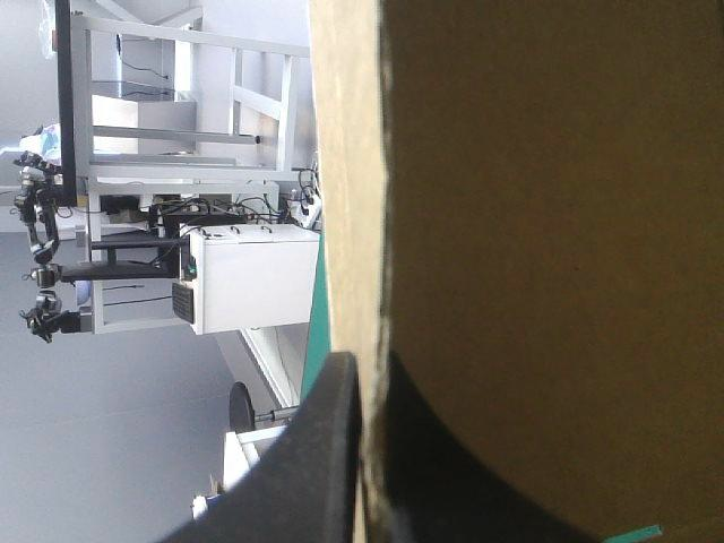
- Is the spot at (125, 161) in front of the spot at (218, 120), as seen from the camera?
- yes
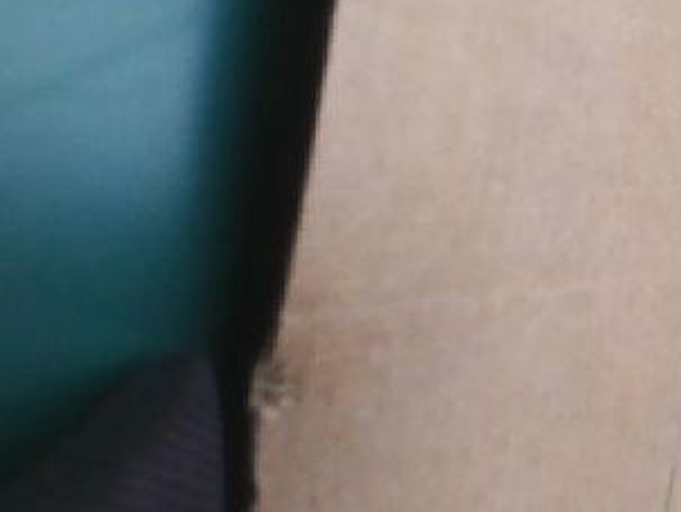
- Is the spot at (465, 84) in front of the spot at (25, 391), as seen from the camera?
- no
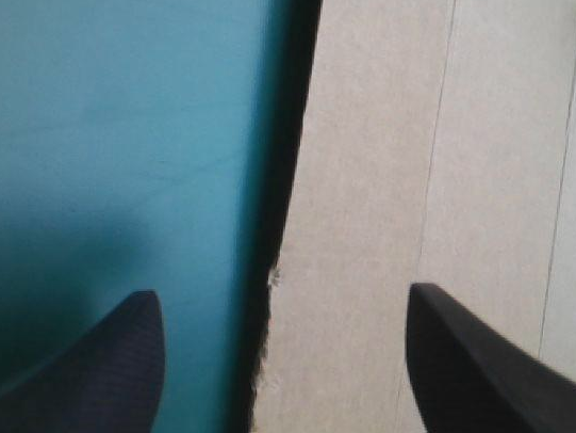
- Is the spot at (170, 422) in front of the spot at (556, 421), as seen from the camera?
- no
